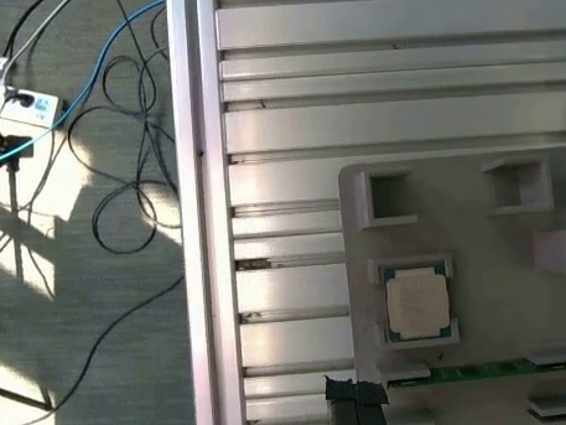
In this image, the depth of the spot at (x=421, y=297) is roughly 1 foot.
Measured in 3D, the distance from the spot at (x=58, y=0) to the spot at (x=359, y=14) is 4 feet.
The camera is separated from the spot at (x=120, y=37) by 4 feet.
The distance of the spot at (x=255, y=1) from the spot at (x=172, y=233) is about 3 feet.
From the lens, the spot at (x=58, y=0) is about 4 feet away.
